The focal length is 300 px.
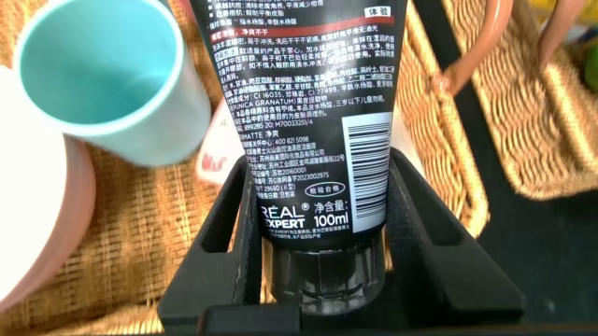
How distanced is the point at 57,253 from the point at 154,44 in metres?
0.133

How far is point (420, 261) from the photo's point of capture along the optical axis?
0.244 ft

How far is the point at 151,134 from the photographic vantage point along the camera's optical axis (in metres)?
0.157

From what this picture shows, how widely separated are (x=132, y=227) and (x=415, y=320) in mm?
200

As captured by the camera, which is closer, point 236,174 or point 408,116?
point 236,174

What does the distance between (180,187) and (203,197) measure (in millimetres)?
19

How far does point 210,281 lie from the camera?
0.226 ft

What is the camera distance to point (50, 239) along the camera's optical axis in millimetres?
149

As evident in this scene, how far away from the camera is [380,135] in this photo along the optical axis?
90 millimetres

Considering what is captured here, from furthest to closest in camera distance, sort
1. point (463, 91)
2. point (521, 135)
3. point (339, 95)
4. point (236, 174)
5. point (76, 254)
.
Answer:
point (463, 91), point (521, 135), point (76, 254), point (236, 174), point (339, 95)

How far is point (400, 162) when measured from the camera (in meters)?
0.104

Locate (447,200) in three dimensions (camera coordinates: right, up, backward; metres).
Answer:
(0.097, -0.021, -0.189)

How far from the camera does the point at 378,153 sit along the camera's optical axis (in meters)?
0.092

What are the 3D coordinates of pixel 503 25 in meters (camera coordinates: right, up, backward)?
(0.102, 0.069, -0.146)

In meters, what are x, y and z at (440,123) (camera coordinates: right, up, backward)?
(0.092, 0.027, -0.187)

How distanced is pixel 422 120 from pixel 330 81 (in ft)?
0.461

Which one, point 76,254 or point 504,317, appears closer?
point 504,317

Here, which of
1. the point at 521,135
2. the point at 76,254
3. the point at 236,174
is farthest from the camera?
the point at 521,135

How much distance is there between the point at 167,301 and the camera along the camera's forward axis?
0.065 metres

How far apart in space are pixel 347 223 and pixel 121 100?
198 mm

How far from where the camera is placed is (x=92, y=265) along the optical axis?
0.206 metres

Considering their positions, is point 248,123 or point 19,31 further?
point 19,31

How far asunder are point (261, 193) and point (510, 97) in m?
0.233
